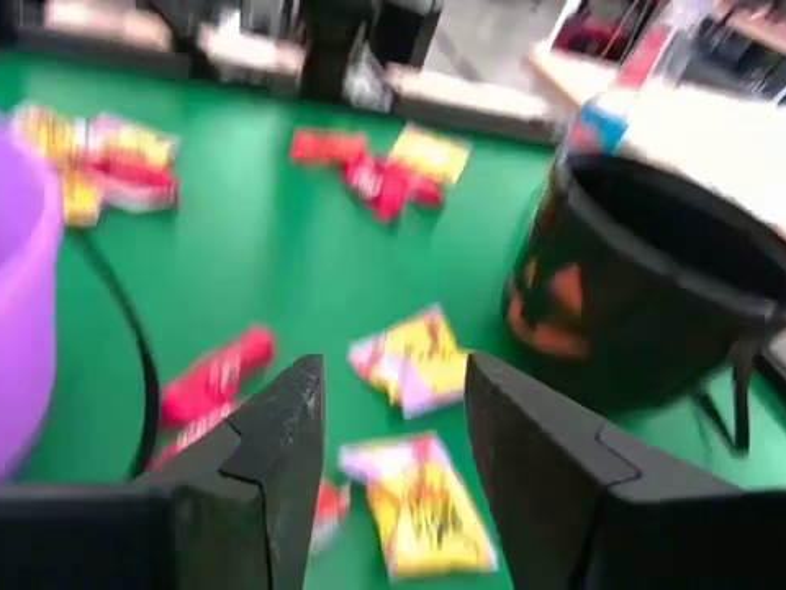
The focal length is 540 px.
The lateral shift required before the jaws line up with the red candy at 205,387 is 8.9 centimeters to the left.
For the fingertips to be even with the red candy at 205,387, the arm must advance 16.6 centimeters.
